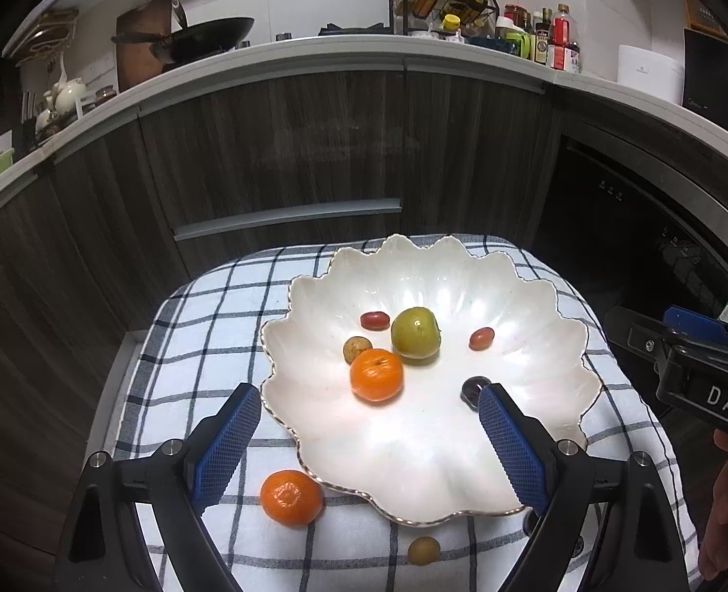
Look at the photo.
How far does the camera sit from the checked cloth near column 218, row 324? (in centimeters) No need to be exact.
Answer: Somewhere near 32 cm.
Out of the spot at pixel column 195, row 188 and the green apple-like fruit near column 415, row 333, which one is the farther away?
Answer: The spot at pixel column 195, row 188, it's more distant.
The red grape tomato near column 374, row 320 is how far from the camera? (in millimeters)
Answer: The camera is 304 mm from the red grape tomato near column 374, row 320.
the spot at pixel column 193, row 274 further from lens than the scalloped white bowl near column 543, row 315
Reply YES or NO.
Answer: YES.
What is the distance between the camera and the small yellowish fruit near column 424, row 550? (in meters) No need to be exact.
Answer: I'd estimate 0.14 m.
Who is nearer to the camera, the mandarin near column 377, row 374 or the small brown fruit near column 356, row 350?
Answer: The mandarin, by the look of it.
